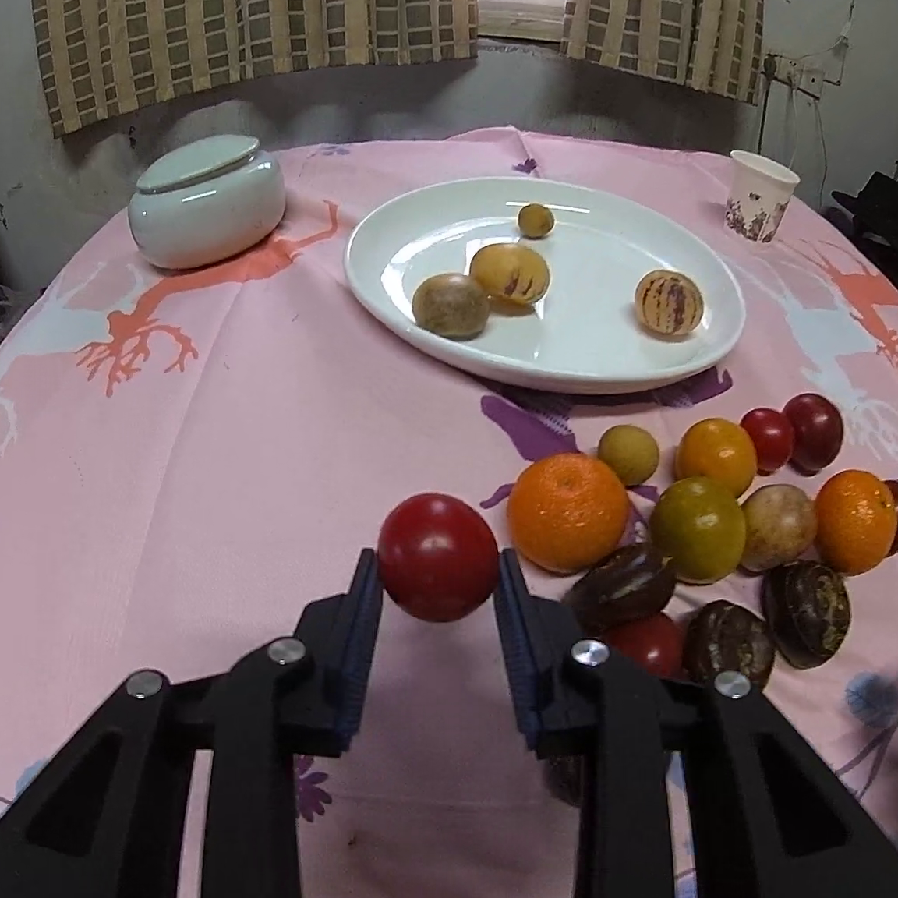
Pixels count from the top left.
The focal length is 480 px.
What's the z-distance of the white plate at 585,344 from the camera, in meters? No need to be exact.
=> About 0.26 m
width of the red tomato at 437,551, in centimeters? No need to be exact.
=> About 3 cm
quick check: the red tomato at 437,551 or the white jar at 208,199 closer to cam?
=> The red tomato
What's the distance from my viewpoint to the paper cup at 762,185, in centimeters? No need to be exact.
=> About 31 cm
